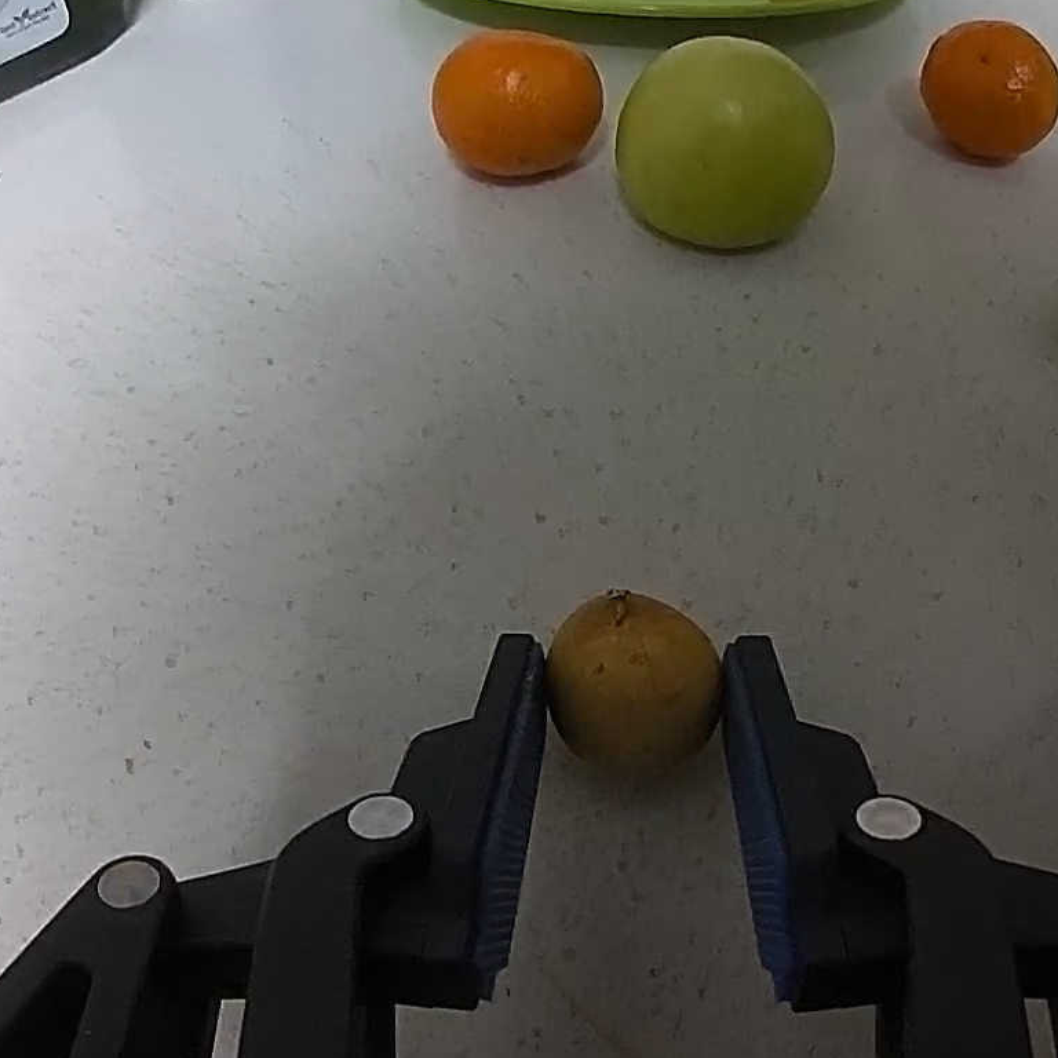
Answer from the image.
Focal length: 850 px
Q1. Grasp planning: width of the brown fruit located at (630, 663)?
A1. Approximately 0.9 in

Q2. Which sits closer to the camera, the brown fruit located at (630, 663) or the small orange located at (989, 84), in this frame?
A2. The brown fruit

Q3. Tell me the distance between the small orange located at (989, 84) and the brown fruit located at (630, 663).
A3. Approximately 7.1 in

